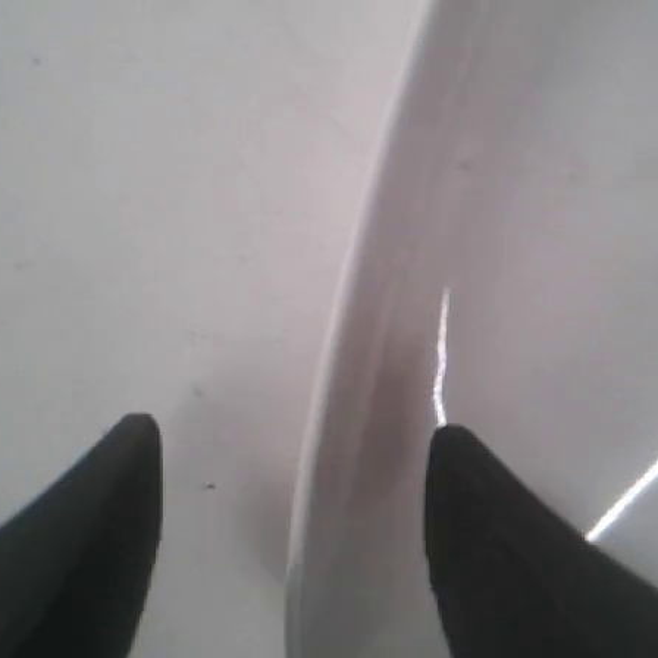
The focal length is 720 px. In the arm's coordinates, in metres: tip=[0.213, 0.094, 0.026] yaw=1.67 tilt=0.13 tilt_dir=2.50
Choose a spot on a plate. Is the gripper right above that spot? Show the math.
Plate: pixel (572, 221)
Where the gripper would land: (287, 441)
Gap right in the image ≈ 0.056 m
Gap up in the image ≈ 0.046 m
Image right, in the arm's axes = (cos(yaw), sin(yaw)) = (cos(1.67), sin(1.67)) = (-0.099, 0.995)
Image up, in the arm's axes = (-sin(yaw), cos(yaw)) = (-0.995, -0.099)
Move = gap right · image right + gap up · image up = 0.056 · (-0.099, 0.995) + 0.046 · (-0.995, -0.099) = (-0.051, 0.051) m
Target = tip + move = (0.213, 0.094) + (-0.051, 0.051) = (0.162, 0.145) m
Distance to move = √((-0.051)² + 0.051²) = 0.072 m
Lined up (within 0.02 m)? 0.072 ≥ 0.02, so no
